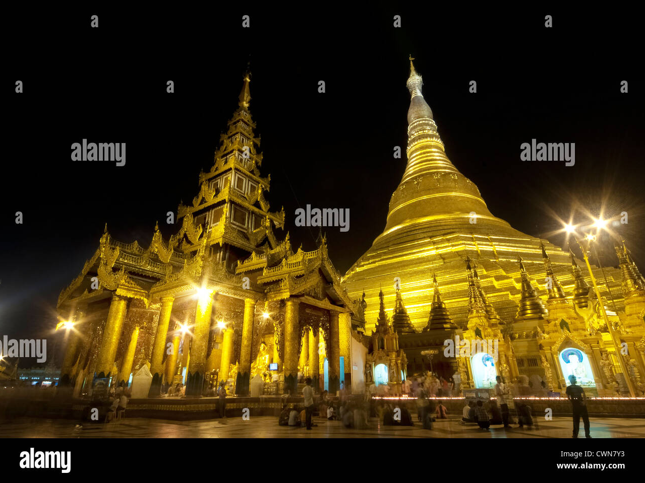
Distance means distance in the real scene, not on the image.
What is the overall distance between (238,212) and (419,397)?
14.1 meters

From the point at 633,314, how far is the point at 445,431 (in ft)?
38.5

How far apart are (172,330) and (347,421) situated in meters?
10.1

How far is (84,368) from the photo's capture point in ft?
46.4

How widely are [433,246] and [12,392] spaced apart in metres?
24.7

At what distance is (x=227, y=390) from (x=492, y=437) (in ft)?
32.0

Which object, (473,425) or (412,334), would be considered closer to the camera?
(473,425)

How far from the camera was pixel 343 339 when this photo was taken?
1526 cm

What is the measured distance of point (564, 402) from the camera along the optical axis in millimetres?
9500

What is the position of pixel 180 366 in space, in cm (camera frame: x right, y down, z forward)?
(-719, 636, 1674)

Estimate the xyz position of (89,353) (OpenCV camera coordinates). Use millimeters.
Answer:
(-10097, 4869, 14310)

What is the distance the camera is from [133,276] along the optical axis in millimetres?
13750

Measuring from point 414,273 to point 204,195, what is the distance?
15.1m

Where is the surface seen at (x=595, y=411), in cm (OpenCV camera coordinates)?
(764, 475, 925)

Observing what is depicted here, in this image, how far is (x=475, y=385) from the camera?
14923 mm

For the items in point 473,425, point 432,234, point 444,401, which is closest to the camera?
point 473,425

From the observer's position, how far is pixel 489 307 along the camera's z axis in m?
17.3

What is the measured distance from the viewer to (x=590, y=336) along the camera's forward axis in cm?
1313

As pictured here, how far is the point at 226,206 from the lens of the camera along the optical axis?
17885mm

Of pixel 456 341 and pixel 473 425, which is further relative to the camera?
pixel 456 341

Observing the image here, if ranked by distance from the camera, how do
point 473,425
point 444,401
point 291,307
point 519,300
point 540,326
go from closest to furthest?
point 473,425
point 444,401
point 291,307
point 540,326
point 519,300

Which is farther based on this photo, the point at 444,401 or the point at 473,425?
the point at 444,401

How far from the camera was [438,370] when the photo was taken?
662 inches
